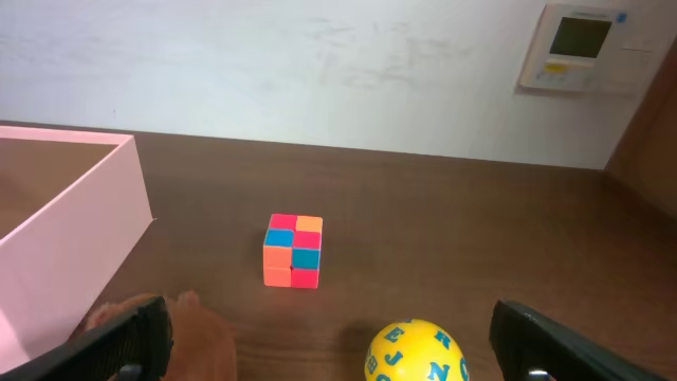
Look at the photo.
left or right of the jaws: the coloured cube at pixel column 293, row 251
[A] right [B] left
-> [B] left
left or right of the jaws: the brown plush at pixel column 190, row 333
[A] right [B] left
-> [B] left
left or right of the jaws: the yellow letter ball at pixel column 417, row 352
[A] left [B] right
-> [B] right
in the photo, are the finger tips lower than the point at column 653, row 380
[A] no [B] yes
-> [A] no
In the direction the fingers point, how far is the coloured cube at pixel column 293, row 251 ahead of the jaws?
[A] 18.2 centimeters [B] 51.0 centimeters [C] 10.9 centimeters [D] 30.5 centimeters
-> [A] 18.2 centimeters
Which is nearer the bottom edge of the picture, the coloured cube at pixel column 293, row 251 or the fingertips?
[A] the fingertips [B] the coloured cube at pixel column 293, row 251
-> [A] the fingertips
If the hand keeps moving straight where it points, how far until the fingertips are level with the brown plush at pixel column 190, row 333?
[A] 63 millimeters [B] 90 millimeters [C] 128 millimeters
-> [C] 128 millimeters
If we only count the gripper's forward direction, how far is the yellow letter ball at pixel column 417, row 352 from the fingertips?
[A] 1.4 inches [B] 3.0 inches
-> [B] 3.0 inches
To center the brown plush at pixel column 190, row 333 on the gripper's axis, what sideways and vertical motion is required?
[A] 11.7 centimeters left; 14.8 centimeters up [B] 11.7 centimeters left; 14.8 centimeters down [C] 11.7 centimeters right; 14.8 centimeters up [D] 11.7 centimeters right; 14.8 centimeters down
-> [B] 11.7 centimeters left; 14.8 centimeters down
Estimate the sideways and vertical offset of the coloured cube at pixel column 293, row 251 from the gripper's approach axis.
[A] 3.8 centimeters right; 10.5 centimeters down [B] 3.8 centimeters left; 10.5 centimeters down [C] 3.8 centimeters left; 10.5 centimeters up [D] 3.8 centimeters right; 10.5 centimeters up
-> [B] 3.8 centimeters left; 10.5 centimeters down
